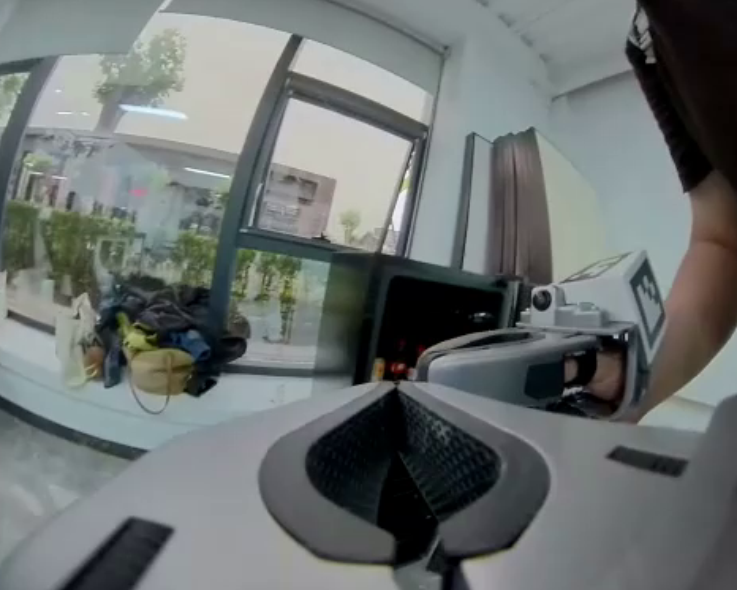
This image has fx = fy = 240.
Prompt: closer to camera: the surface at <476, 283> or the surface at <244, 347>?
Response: The surface at <476, 283> is closest.

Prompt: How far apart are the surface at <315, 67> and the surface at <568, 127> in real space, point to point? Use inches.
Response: Somewhere around 72.8 inches.

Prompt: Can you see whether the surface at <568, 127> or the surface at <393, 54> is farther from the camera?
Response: The more distant is the surface at <568, 127>.

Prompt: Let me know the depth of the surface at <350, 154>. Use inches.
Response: Roughly 46.9 inches.

